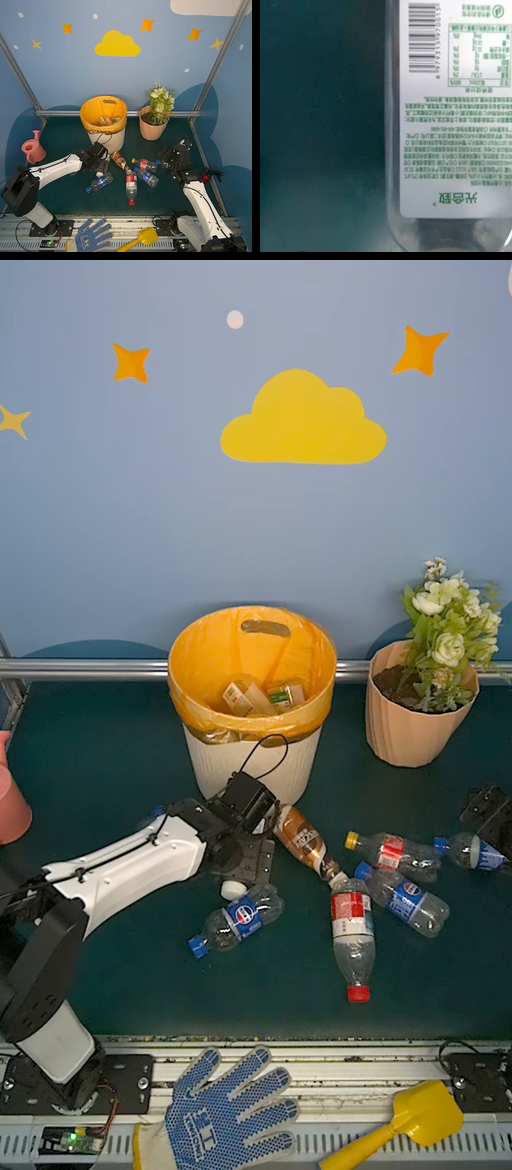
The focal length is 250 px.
Point (303, 47) or the white-label bottle @ (458, 110), which one's closer?
(a) point (303, 47) (b) the white-label bottle @ (458, 110)
(b) the white-label bottle @ (458, 110)
How much distance lies between point (430, 122) and the white-label bottle @ (458, 110), point to point?
1.3 cm.
what is distance of point (508, 172) to the camera
(a) 16.2 cm (b) 10.4 cm
(b) 10.4 cm
I'd like to know the distance between point (303, 47) and point (360, 186).
(a) 8.4 cm (b) 17.9 cm (c) 4.0 cm
(a) 8.4 cm
For this image, determine the depth of point (261, 247).
(a) 8.9 cm (b) 34.9 cm (c) 17.6 cm (d) 69.0 cm
(c) 17.6 cm
26 cm — is point (430, 122) closer than that to the camera?
(a) Yes (b) No
(a) Yes
How far does the camera sit from point (334, 102)?
(a) 25.6 cm (b) 15.9 cm
(b) 15.9 cm
